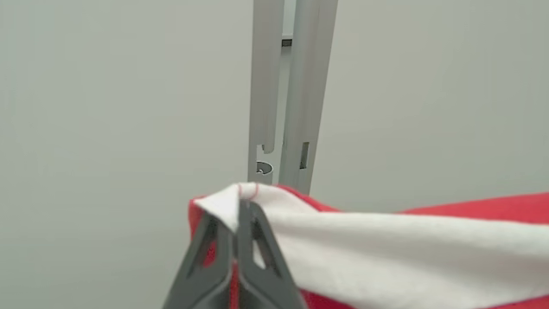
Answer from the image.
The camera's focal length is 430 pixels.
By my estimate, pixel [75, 196] is 427 millimetres from the camera.
Pixel [354, 14] has a depth from the camera of 439 millimetres.
Pixel [192, 125] appears at a camera distance of 438 millimetres.
The straight-line distance between pixel [360, 52] and pixel [438, 130] is 160 millimetres.
In the real scene, pixel [192, 125] and pixel [354, 14] are separated by 194 millimetres, point to point.
Relative to the camera, pixel [360, 52] sits at a depth of 463 millimetres.
